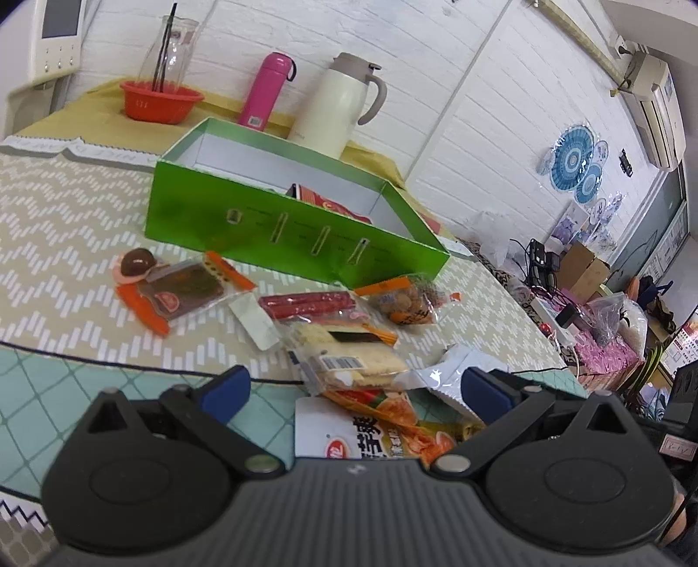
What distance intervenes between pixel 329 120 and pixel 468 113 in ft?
1.519

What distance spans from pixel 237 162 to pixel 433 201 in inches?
28.61

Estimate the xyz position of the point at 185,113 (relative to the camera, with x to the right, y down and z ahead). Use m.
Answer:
(-0.334, -0.337, 0.488)

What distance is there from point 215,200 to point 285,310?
10.1 centimetres

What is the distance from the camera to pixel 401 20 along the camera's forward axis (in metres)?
0.591

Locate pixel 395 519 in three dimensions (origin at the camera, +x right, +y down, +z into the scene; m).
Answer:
(0.006, 0.038, 0.044)

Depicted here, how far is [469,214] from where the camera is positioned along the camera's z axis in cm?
107.9

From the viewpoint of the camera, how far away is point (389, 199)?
450 mm

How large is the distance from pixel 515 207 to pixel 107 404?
51.70 inches

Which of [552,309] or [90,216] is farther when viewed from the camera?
[552,309]

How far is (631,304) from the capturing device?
1.418m

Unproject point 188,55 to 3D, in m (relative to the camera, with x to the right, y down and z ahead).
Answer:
(-0.374, -0.512, 0.495)

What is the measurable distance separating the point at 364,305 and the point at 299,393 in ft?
0.418

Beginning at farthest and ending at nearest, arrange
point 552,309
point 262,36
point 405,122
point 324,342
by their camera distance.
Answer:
1. point 552,309
2. point 405,122
3. point 262,36
4. point 324,342

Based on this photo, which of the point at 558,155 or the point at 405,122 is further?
the point at 558,155

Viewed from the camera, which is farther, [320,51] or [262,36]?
[320,51]

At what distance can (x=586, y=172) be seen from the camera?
1137 millimetres

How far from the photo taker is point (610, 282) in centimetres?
194.3

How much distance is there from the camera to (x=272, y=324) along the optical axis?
0.205 meters

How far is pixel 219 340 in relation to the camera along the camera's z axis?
0.191m

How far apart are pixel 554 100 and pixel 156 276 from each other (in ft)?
4.112

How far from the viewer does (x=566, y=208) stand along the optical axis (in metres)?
1.244

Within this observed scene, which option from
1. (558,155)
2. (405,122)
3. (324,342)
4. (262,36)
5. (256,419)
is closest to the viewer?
(256,419)
